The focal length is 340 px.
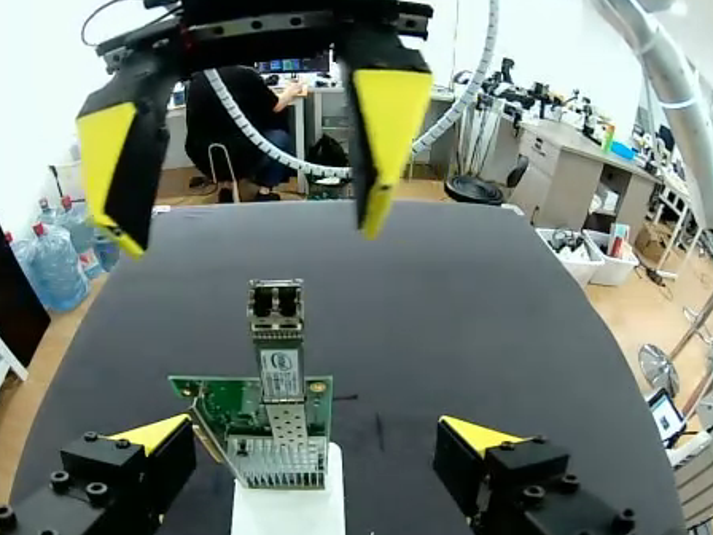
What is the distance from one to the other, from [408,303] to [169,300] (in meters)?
0.281

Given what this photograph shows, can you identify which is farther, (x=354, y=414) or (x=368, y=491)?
(x=354, y=414)

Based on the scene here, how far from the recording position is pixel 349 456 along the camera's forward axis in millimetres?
231

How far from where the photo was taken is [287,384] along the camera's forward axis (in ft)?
0.393

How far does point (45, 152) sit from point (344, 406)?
2.564 metres

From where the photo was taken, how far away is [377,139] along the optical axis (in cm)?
9.0

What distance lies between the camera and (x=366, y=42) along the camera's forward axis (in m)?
0.101

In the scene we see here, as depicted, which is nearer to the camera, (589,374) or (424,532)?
(424,532)

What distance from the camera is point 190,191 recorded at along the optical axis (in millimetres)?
2447

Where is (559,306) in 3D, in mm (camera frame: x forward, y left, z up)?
(392, -277, -45)

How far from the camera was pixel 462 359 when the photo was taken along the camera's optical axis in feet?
1.043

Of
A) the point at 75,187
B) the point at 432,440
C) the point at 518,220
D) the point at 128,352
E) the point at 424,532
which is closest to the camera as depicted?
the point at 424,532

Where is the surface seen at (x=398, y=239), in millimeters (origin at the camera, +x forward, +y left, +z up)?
(480, -61, 40)

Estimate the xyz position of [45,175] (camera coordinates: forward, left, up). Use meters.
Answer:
(1.473, 2.059, 0.706)

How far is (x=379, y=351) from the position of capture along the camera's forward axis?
12.58 inches

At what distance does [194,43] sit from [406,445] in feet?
0.960

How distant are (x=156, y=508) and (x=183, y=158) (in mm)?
3218

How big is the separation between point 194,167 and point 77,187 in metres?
1.434

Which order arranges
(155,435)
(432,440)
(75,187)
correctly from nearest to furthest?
(155,435) → (432,440) → (75,187)

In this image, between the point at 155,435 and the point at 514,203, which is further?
the point at 514,203

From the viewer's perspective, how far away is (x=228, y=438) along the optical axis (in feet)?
0.461

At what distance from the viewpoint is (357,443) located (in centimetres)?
24.1

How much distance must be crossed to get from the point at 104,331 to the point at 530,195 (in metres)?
2.014
